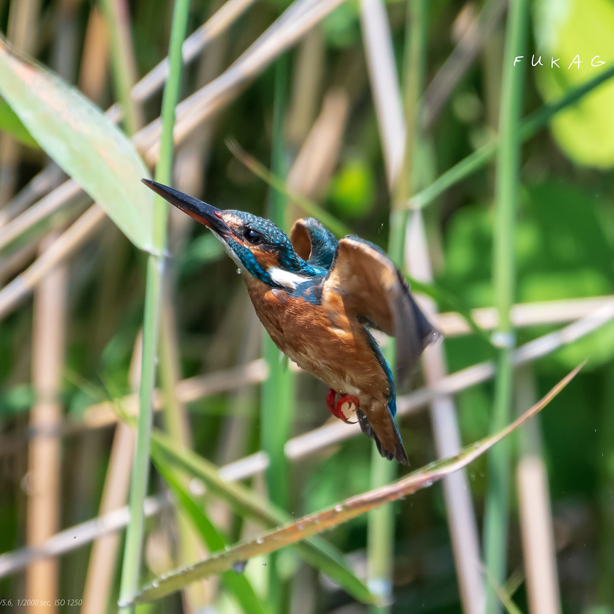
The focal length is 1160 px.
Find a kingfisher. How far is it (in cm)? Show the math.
Pixel: (325, 309)
Edges: (148, 180), (406, 464)
Apparent size = √((406 − 148)² + (464 − 180)²) = 384 px
Actual size ≈ 16.2 cm
Depth = focal length × actual size / apparent size = 1160 × 16.2 / 384 = 48.9 cm
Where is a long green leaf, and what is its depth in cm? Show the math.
Pixel: (340, 510)
Edges: (137, 602), (579, 370)
Apparent size = √((579 − 137)² + (602 − 370)²) = 499 px
Actual size ≈ 21.9 cm
Depth = focal length × actual size / apparent size = 1160 × 21.9 / 499 = 50.9 cm
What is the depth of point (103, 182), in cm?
55.7
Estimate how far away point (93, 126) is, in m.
0.563
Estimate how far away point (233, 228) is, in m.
0.508
